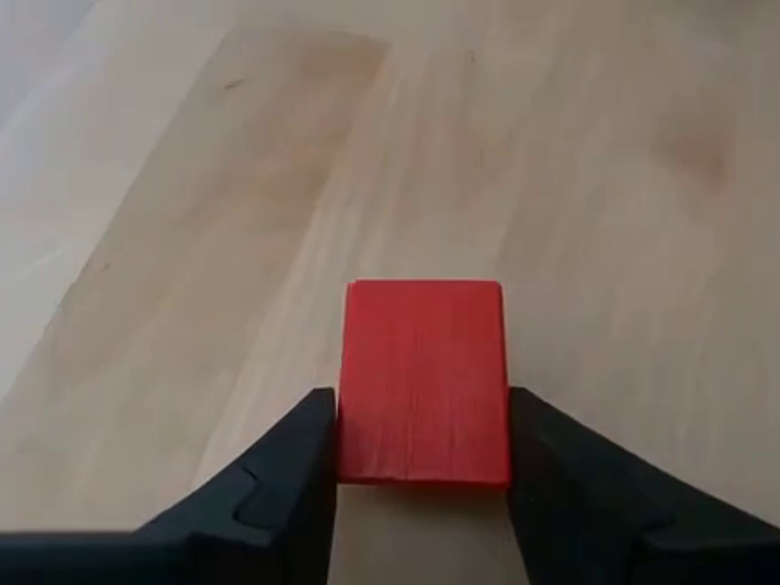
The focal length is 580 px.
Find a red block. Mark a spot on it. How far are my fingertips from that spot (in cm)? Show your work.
Where the fingertips would meet: pixel (413, 423), depth ≈ 11.0 cm
Red block: pixel (423, 379), depth ≈ 9.8 cm
Forward = object depth − fingertip depth = 9.8 − 11.0 = -1.2 cm
Right of the fingertips ≈ 0.1 cm
Down from the fingertips ≈ -1.0 cm
Distance = √(forward² + right² + down²) = √((-1.2)² + 0.1² + (-1.0)²) = 1.6 cm
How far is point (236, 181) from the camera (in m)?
0.146
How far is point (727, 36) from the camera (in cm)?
15.8
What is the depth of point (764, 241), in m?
0.131
